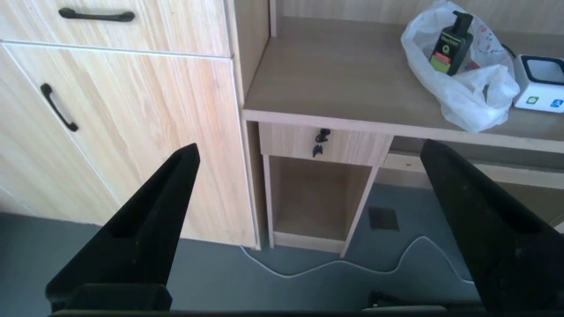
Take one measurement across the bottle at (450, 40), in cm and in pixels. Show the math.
Physical span ~ 6.2 cm
Opposite edges: (440, 36), (467, 48)
Span in the image = sqrt((467 - 440)**2 + (48 - 36)**2) = 30 px
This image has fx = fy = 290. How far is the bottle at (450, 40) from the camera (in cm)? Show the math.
Depth = focal length * physical span / span in the image = 290 * 6.2 / 30 = 59.9 cm
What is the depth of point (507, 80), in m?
0.487
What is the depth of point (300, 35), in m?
0.779
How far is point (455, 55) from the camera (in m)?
0.622
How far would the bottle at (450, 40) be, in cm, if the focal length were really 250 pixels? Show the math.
Depth = focal length * physical span / span in the image = 250 * 6.2 / 30 = 51.7 cm
